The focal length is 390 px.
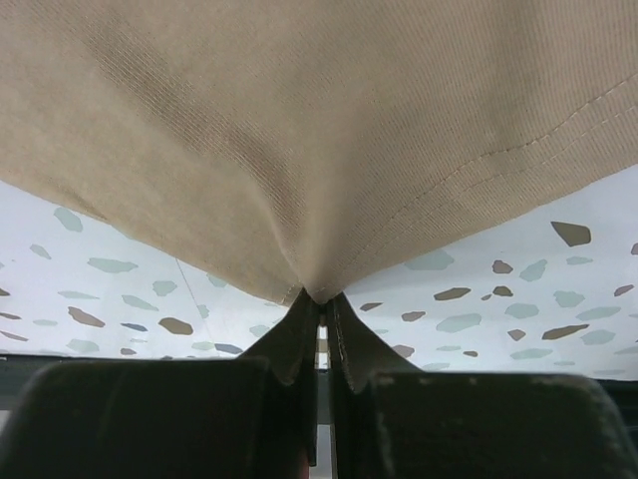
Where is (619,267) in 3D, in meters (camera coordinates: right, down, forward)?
(0.101, 0.008, 0.133)

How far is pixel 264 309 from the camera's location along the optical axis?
0.17 meters

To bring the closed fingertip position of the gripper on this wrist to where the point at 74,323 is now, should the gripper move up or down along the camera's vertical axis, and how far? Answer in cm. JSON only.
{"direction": "down", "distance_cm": 1.9}

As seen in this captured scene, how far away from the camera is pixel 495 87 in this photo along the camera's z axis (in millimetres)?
85

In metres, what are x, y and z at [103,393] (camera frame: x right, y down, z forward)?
(-0.018, 0.012, 0.032)

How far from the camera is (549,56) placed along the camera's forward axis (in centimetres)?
7.9

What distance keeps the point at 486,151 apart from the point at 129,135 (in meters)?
0.09

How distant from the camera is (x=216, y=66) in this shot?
0.09 m

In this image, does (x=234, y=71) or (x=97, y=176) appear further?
(x=97, y=176)

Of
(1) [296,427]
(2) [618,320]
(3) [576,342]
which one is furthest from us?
(3) [576,342]

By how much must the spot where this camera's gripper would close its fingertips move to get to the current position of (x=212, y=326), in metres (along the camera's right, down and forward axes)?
(-0.051, 0.020, 0.032)

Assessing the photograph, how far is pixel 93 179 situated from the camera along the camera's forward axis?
10.7cm

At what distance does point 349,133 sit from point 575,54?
0.162ft

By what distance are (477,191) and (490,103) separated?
0.073 feet

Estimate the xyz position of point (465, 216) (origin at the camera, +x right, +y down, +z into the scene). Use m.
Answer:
(0.038, -0.008, 0.107)

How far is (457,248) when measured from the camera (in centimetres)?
12.6

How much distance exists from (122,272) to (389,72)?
11.8 cm

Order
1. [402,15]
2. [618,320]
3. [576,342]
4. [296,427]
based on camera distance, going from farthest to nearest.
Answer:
[576,342] > [618,320] > [402,15] > [296,427]

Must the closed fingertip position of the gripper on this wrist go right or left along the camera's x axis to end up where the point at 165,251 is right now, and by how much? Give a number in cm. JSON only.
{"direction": "left", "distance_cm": 5.2}

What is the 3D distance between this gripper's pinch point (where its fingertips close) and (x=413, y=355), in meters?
0.08

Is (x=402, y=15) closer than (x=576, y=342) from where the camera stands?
Yes

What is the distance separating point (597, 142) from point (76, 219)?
0.471 ft

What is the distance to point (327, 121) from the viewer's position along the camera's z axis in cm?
9.4

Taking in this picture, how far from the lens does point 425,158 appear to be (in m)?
0.10

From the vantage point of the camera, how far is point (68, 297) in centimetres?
16.2

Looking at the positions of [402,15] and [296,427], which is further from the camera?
[402,15]

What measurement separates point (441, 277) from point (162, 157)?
0.10 meters
